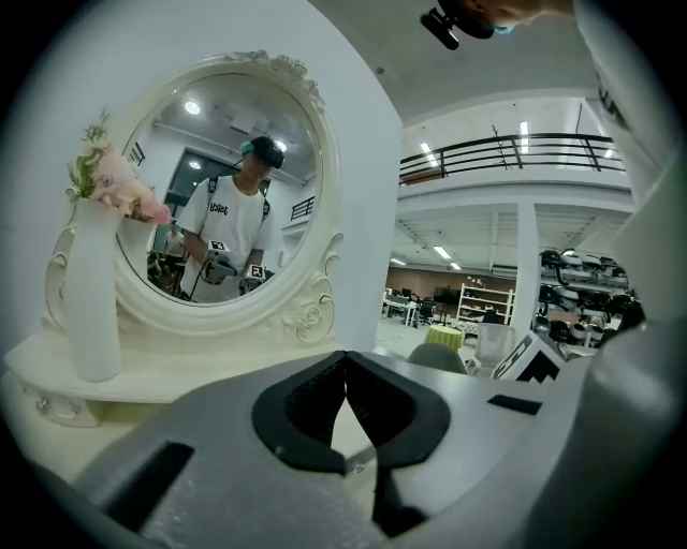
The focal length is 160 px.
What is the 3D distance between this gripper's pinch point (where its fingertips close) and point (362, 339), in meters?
0.554

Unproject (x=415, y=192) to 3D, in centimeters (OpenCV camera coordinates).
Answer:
(122.1, -136.0, 244.5)

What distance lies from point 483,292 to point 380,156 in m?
6.612

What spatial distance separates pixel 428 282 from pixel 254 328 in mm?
6038

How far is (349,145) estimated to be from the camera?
1.503 feet

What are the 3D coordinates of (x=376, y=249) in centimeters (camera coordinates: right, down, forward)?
(12.8, -9.2, 62.8)

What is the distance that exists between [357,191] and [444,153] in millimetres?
3318

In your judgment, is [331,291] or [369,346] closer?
[331,291]

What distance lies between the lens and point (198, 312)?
228mm

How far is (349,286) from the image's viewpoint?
0.530 metres

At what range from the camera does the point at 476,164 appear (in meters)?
2.048

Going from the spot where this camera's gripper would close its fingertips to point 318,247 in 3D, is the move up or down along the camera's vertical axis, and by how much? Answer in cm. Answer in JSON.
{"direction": "up", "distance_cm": 11.6}

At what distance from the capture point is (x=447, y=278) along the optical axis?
5208 mm

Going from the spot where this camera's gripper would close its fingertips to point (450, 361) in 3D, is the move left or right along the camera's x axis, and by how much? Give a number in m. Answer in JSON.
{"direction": "right", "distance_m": 0.526}

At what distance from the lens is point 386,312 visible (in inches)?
221.42

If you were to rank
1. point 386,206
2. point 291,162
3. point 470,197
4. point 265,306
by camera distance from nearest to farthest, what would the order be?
1. point 265,306
2. point 291,162
3. point 386,206
4. point 470,197

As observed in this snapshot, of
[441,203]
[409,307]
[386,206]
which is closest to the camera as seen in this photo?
[386,206]

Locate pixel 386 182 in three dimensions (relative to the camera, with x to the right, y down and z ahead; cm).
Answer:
(19.1, -39.7, 64.8)

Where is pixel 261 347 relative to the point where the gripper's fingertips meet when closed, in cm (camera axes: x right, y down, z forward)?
(-19.2, 11.5, 21.0)

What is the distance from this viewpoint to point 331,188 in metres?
0.407

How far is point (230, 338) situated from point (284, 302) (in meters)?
0.137

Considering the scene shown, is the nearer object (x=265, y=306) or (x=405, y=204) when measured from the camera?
(x=265, y=306)

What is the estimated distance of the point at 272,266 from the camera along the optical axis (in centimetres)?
34.8

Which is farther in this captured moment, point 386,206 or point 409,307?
point 409,307

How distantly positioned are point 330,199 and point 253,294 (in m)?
0.299

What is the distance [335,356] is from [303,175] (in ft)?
1.464

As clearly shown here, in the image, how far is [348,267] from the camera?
516 mm
